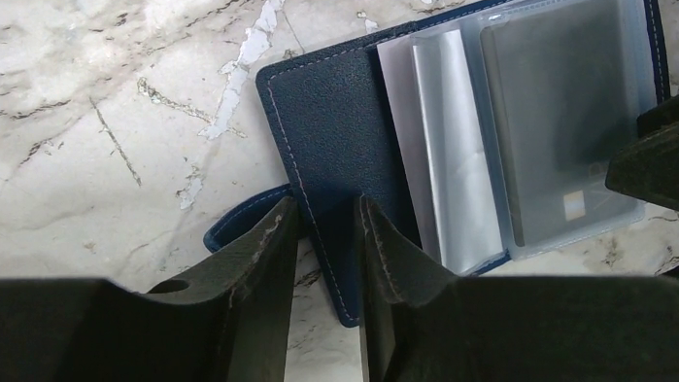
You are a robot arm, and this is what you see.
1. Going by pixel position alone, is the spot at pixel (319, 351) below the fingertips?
yes
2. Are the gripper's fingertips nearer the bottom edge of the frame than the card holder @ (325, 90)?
yes
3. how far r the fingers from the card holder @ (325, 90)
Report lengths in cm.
4.1 centimeters
